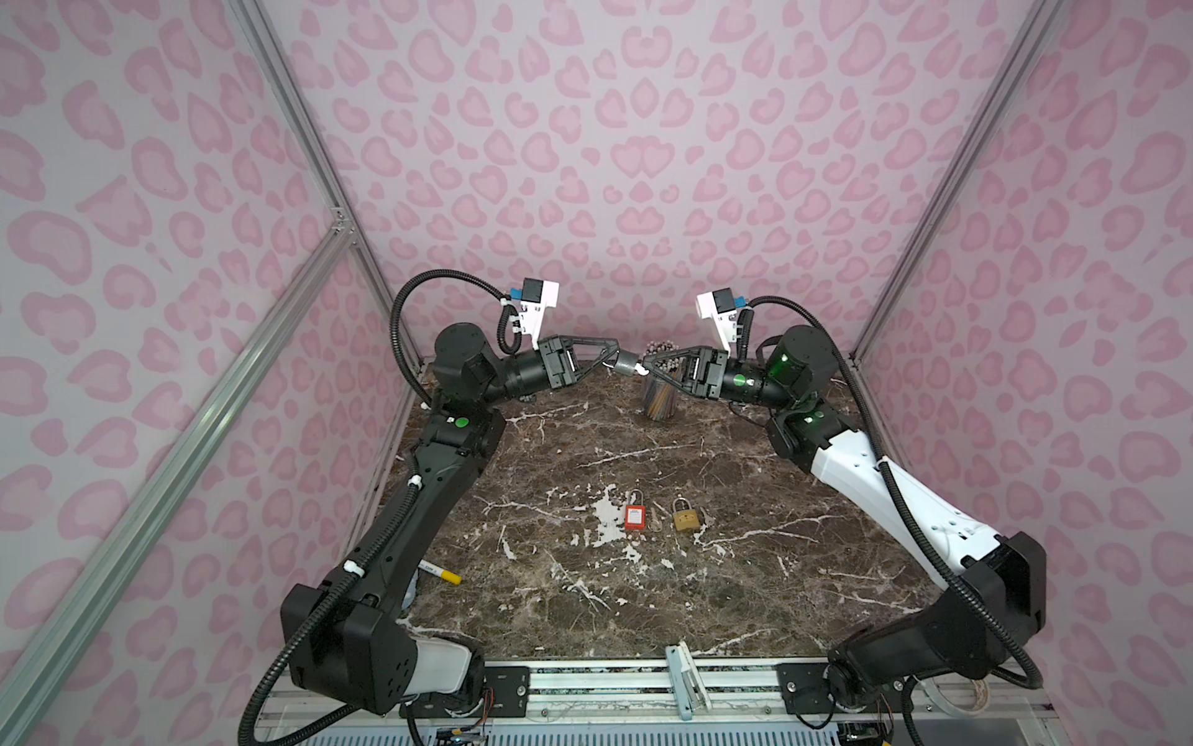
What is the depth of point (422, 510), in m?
0.47
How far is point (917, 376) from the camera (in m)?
1.05
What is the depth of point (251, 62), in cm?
72.4
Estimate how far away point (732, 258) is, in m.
1.05
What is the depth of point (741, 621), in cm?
82.0
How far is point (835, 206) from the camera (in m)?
0.96
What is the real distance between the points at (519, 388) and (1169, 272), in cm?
82.9
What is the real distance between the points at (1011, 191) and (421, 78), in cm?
102.6
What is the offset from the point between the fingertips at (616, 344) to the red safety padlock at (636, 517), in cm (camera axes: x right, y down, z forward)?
4.2, 31.0, 30.1
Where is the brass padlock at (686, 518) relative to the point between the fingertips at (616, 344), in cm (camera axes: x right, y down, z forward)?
14.2, 31.3, 30.4
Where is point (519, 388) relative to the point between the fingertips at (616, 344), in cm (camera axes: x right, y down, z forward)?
-12.3, 6.0, -3.4
